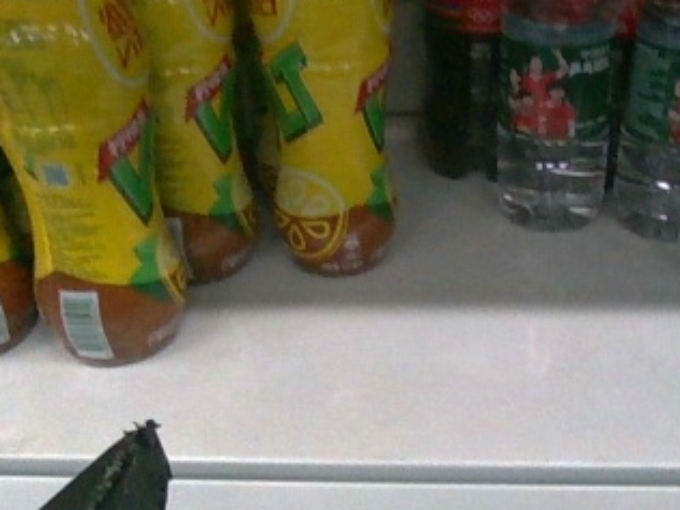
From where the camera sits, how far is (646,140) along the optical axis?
47.2 centimetres

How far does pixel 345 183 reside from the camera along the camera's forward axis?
0.447 m

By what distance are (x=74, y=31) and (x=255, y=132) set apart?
144 mm

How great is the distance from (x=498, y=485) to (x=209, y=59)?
237 millimetres

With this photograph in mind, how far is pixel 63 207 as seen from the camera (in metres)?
0.377

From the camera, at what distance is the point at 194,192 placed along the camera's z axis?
449 mm

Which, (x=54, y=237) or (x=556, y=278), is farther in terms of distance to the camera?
(x=556, y=278)

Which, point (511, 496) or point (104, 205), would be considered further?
point (104, 205)

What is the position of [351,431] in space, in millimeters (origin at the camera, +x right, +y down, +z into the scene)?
(6, 76, 371)

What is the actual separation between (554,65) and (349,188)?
0.422ft

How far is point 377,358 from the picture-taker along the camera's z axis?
41.4 cm

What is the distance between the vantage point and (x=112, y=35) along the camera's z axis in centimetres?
35.1

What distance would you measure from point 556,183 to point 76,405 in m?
0.281

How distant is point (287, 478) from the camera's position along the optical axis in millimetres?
361

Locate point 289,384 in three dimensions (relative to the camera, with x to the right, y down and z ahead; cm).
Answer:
(-2.2, 6.0, 40.2)

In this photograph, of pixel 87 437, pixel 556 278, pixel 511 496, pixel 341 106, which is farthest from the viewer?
pixel 556 278

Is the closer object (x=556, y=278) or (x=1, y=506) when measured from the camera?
(x=1, y=506)

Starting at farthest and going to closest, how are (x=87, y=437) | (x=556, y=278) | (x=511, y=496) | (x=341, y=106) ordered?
(x=556, y=278) → (x=341, y=106) → (x=87, y=437) → (x=511, y=496)

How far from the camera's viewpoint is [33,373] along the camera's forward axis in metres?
0.420

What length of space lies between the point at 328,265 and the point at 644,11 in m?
0.217

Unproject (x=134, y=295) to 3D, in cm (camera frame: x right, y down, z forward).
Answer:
(-9.1, 1.9, 40.0)

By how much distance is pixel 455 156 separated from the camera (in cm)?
57.0

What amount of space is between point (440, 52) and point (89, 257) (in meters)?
0.260
